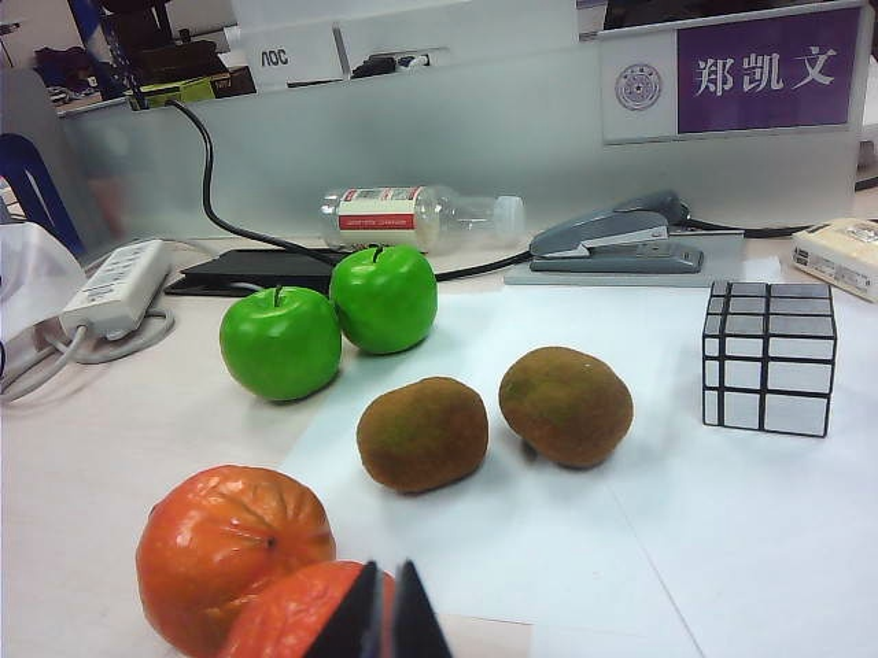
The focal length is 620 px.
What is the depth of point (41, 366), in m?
0.562
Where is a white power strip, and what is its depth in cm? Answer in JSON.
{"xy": [111, 305], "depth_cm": 55.4}
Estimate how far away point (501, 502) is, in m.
0.315
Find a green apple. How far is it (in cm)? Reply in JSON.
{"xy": [279, 332], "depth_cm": 40.2}
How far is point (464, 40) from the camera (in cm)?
68.8
